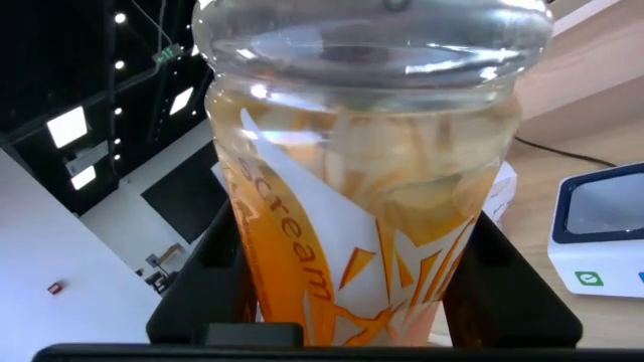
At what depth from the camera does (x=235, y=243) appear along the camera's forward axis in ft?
0.29

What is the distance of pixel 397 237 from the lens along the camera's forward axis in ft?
0.23

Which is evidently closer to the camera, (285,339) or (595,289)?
(285,339)

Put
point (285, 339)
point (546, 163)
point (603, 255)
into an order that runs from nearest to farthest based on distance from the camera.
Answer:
point (285, 339)
point (603, 255)
point (546, 163)

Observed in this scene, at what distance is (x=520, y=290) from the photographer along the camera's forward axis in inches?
2.84

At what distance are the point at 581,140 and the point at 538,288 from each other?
0.57 m

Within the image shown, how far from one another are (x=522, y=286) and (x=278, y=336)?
5.5 cm

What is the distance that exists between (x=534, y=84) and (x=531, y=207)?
0.29 m

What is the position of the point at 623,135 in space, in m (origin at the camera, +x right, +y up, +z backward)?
(0.420, 0.064, -0.457)

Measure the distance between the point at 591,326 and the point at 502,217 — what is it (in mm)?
214

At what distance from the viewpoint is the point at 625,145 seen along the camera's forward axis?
1.443 feet

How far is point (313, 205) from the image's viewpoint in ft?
0.22

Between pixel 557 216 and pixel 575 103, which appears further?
pixel 575 103

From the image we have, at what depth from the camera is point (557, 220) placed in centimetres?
33.8

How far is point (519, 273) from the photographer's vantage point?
77 mm

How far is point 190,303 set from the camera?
71mm

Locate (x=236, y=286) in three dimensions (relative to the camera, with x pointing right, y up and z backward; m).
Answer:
(-0.019, -0.024, -0.076)

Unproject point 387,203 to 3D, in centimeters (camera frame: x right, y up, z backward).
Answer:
(1.3, -0.5, -6.6)

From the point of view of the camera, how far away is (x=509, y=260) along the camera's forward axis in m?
0.08

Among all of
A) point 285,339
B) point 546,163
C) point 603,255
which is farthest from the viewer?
point 546,163

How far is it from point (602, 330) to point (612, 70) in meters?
0.47

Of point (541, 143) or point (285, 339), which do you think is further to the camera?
point (541, 143)

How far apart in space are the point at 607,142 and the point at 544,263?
0.23 m
